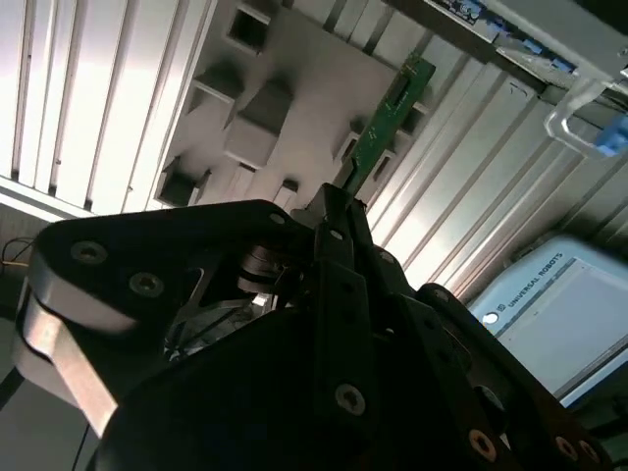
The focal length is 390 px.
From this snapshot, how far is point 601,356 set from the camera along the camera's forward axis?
506 millimetres

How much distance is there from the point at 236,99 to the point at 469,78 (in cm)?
21.0

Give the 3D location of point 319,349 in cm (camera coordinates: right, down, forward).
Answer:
(0.1, 2.2, 7.3)

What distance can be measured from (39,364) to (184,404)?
4.4 centimetres

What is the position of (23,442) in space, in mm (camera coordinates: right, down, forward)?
(-895, 649, 1191)

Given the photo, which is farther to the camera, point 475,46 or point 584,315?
point 584,315

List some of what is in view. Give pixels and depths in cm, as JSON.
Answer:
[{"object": "teach pendant", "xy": [559, 304], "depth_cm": 44.4}, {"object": "ram", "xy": [388, 118], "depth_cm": 16.3}]

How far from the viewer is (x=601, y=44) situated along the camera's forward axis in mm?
183

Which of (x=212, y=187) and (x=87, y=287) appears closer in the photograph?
(x=87, y=287)

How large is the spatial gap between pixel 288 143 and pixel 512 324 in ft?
1.087

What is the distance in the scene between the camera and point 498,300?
43.3cm

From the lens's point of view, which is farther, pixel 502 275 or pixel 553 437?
pixel 502 275

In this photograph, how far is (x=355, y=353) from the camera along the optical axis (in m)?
0.076

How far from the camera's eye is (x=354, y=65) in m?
0.343

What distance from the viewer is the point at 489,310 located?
441 millimetres

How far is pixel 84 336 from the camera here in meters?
0.071

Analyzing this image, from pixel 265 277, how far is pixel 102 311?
53mm

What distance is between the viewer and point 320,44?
336 mm
